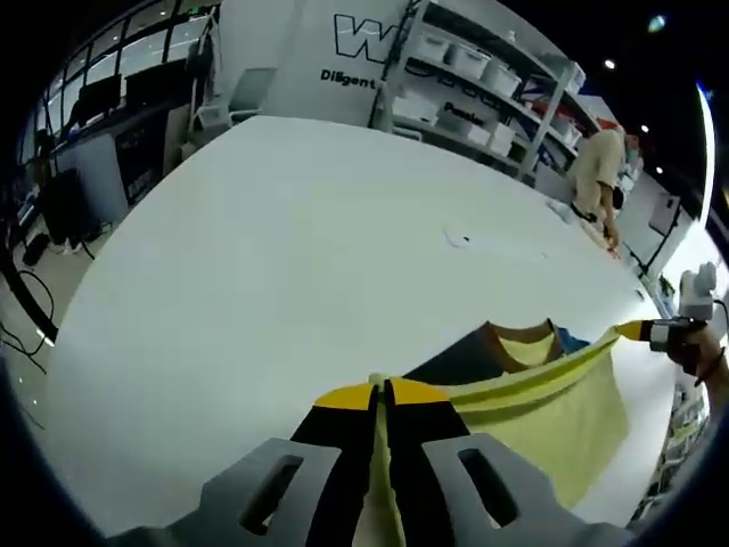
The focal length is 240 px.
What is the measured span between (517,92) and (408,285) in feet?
10.185

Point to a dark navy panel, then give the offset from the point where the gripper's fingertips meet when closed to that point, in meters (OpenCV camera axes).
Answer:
(466,360), offset (0.082, 0.022, 0.056)

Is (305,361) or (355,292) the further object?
(355,292)

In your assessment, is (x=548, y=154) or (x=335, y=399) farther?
(x=548, y=154)

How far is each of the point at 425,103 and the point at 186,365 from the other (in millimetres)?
2239

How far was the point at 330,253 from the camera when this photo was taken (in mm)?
235

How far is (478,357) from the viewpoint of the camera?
0.185 m

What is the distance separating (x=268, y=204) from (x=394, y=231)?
15.9 cm

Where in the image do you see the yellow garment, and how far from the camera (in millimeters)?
[548, 417], 147 millimeters

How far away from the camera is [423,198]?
1.268 ft

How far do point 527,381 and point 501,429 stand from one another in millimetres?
48

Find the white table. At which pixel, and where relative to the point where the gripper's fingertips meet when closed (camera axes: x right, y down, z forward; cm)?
[285, 262], offset (-7.5, -6.0, 8.8)

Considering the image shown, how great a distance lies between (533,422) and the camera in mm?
143

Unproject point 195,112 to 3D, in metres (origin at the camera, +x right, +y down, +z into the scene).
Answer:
(-1.447, -1.336, 1.261)

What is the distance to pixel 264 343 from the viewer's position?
0.154 meters

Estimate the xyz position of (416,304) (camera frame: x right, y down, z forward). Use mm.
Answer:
(42, 28, 217)

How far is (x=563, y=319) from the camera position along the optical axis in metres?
0.264

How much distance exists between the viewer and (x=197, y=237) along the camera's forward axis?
8.00 inches

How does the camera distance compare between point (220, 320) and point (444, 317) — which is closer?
point (220, 320)

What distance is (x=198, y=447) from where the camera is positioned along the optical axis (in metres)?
0.089
